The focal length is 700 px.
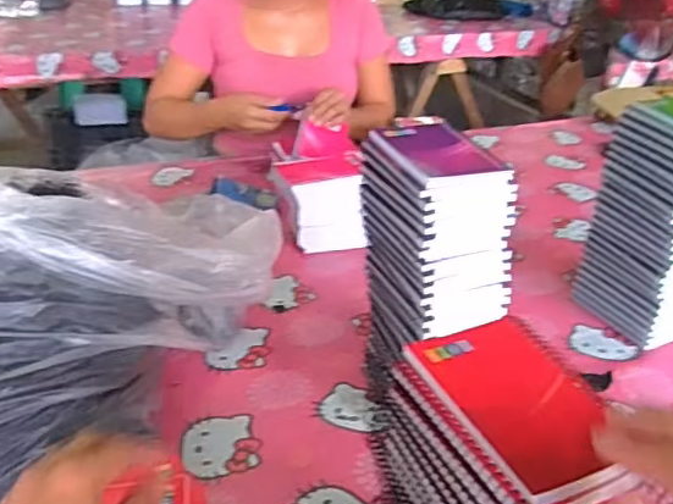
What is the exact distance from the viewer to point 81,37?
248.7cm

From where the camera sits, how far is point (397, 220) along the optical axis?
2.029 feet

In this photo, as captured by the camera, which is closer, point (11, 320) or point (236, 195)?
point (11, 320)

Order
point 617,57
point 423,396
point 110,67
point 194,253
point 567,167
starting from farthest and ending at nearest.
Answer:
point 617,57
point 110,67
point 567,167
point 194,253
point 423,396

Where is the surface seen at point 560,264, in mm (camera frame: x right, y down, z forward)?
(331, 18, 1003)

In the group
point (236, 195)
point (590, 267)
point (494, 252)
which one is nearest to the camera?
point (494, 252)

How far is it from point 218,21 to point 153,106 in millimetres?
212

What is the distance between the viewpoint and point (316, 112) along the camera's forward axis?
124.6 cm

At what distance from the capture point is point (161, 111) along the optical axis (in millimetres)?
1373

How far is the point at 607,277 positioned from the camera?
2.801ft

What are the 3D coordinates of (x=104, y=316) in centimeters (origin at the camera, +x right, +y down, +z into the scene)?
(-21.2, 5.8, 67.3)

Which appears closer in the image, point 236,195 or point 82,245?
point 82,245

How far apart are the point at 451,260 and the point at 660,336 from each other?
0.38 metres

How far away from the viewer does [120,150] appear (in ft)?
8.33

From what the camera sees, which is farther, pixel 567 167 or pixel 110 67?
pixel 110 67

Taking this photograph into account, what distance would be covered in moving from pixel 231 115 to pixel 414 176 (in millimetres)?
791

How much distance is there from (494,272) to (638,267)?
0.924 ft

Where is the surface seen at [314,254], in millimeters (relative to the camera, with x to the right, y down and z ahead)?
(-30, 2, 1027)

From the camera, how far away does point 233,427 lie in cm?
72.2

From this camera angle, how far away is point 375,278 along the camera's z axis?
0.70 m

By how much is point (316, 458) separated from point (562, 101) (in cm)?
231.9

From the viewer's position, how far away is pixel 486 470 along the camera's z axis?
0.35m

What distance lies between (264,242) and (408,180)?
23.2cm
